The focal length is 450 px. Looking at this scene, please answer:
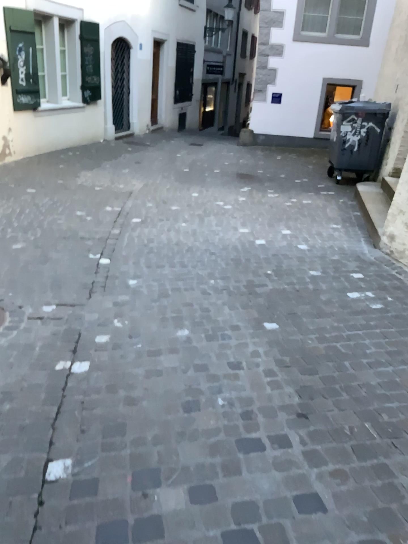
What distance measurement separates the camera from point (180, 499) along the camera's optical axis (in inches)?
63.0

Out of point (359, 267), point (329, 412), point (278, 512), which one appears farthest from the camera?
point (359, 267)

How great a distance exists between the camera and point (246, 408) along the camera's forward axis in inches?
82.9

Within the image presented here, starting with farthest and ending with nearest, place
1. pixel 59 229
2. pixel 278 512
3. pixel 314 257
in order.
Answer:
1. pixel 59 229
2. pixel 314 257
3. pixel 278 512

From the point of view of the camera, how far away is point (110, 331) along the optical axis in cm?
288

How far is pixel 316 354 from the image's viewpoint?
101 inches

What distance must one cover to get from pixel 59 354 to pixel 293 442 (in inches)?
55.0

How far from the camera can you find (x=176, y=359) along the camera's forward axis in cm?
255

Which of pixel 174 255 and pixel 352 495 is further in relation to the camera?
pixel 174 255

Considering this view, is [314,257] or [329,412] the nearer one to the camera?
[329,412]

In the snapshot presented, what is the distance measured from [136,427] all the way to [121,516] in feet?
1.57

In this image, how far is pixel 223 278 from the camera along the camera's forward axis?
3766mm

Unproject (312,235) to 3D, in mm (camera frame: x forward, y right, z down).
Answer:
(4961, 1194, -330)

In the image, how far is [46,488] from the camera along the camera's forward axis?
1.64 metres

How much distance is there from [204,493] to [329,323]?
5.33 ft

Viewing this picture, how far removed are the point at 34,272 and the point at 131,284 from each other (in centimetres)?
87

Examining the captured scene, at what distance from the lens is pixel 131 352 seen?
2621mm

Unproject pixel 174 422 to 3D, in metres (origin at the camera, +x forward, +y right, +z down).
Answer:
(2.01, -0.13, 0.70)

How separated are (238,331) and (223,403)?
77 cm

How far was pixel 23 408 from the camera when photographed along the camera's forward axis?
2090 millimetres

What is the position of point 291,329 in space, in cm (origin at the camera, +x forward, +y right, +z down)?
(288, 56, 40)

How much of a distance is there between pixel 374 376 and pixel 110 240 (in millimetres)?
3124

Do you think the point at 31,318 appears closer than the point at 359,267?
Yes
